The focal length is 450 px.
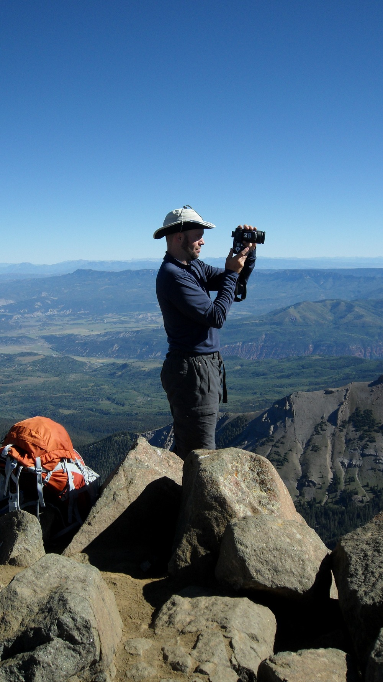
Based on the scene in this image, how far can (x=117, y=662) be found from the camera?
3.93m

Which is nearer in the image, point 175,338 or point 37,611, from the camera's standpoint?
point 37,611

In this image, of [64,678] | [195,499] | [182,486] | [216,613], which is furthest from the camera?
[182,486]

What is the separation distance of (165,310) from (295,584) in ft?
14.3

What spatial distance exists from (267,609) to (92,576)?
6.19 feet

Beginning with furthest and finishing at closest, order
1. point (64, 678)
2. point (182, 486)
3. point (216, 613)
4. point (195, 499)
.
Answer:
point (182, 486)
point (195, 499)
point (216, 613)
point (64, 678)

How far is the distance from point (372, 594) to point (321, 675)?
0.99 metres

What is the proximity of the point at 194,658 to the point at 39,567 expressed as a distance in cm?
180

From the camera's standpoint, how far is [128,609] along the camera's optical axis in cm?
499

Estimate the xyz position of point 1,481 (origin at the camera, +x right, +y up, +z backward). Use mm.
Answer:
(-3005, -2229, -7109)

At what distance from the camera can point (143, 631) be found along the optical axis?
4.50 metres

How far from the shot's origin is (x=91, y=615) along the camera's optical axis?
152 inches

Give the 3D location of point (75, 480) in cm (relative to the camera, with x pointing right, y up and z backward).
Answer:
(-186, -224, -720)

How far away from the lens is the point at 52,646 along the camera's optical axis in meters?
3.61

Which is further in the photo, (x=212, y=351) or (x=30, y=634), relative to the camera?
(x=212, y=351)

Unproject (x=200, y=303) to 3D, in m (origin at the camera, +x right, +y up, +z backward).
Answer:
(0.14, 0.57, -6.92)

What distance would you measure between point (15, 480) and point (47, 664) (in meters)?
3.59

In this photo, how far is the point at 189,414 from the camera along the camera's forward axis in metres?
7.47

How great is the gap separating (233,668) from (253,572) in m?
1.06

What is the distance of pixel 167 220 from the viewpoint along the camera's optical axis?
285 inches

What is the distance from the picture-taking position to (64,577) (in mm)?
4527

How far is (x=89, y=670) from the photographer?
3.65 meters

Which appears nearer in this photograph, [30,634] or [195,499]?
[30,634]
